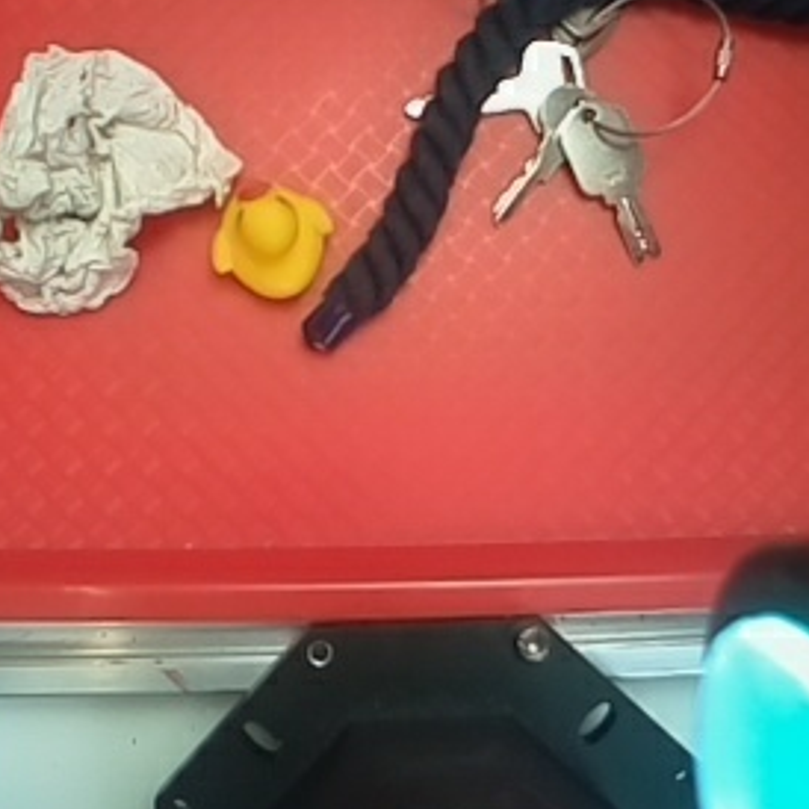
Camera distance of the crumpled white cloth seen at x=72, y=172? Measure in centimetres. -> Around 27.6 cm.
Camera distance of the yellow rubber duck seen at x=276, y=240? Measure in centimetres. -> Around 27.8 cm.
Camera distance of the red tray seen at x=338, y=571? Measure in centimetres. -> Around 27.4 cm.
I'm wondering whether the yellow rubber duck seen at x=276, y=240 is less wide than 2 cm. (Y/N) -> N
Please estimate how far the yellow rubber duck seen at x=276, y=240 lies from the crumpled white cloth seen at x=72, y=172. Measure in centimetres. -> Around 6.1 cm, point to point.
